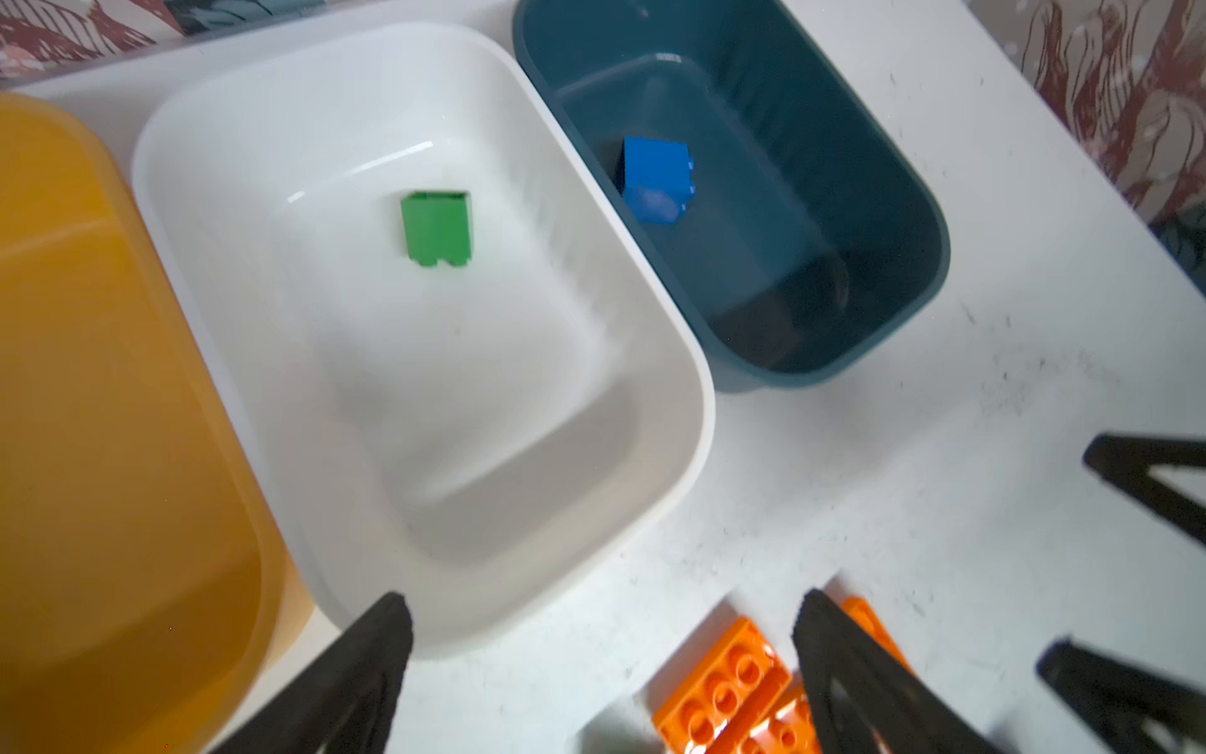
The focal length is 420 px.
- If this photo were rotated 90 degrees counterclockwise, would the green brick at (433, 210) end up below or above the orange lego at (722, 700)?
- Below
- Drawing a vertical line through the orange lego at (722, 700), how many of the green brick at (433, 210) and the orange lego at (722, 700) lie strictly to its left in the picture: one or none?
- One
